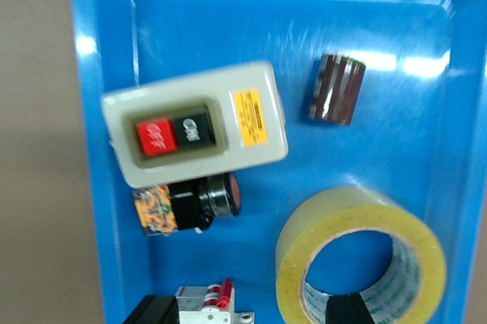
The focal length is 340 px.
1. Nearer to camera: the yellow sticker near (247, 99), or the tape near (402, 301)?
the yellow sticker
2. Work out how far the blue tray is from the camera's viewpoint. [inches]
9.0 inches
3. How long is the yellow sticker near (247, 99) please, in inches?
1.2 inches
